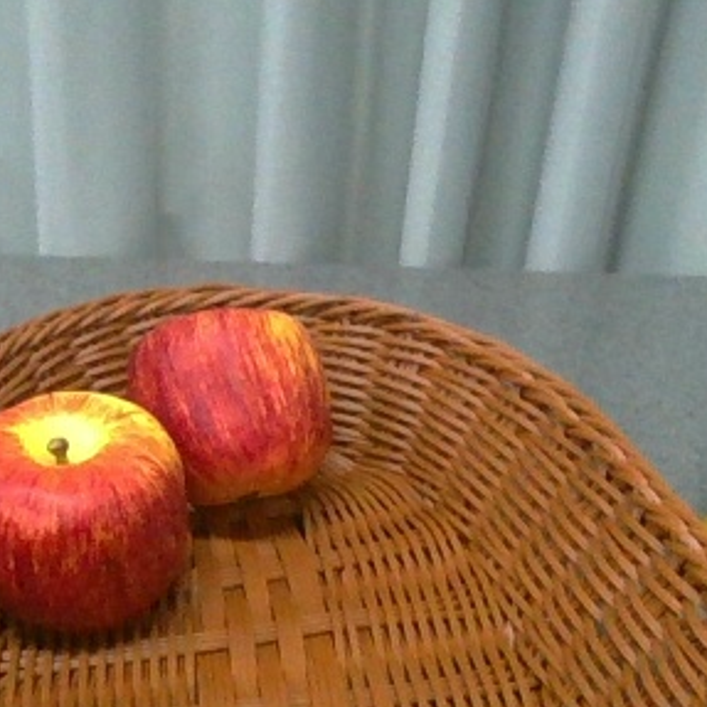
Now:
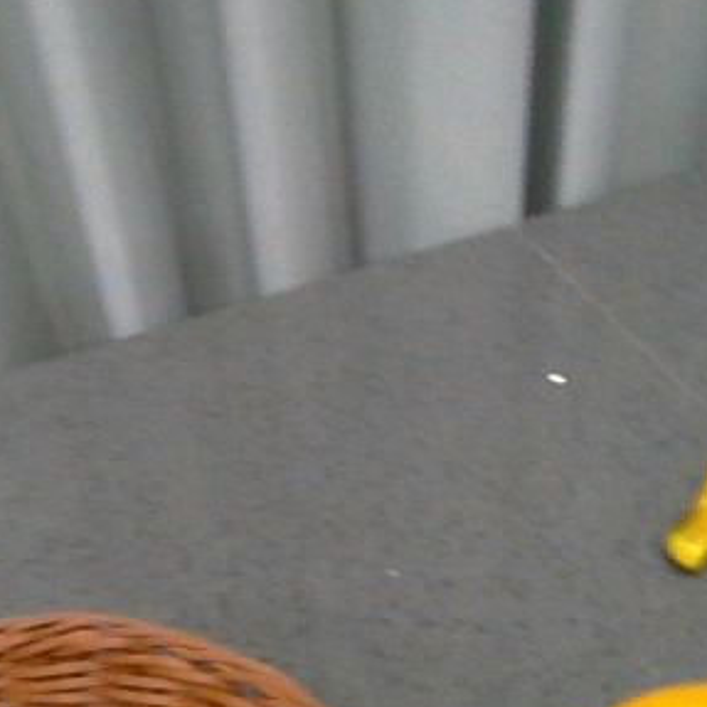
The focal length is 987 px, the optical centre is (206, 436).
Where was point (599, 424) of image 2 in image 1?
out of view
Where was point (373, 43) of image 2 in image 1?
[676, 90]
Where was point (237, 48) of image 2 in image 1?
[570, 57]
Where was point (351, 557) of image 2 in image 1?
hidden
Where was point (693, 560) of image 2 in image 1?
out of view
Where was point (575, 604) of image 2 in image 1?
out of view
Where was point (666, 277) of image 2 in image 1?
out of view
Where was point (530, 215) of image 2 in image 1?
out of view
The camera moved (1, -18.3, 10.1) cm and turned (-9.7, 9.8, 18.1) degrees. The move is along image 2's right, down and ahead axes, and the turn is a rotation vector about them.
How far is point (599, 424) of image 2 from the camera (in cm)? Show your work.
Match in image 1: out of view, so can't triangulate
Depth ≈ 42.2 cm
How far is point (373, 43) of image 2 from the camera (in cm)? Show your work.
Match in image 1: (676, 90)
Lens distortion: small
With the camera's turn undone = (676, 90) rotated by (9.7, -9.8, -18.1) degrees = (359, -194)
Shift in y = -194 - 43 = -237 px
Pixels from centre = -194 - 436 = -630 px
Depth = (focal length * move down - pixels from centre * move ahead) / shift = (987 * (-18.3) - (-630) * 10.1) / (-237) = (-18062.1 - (-6363)) / (-237) = -11699.1 / (-237) = 49.4 cm
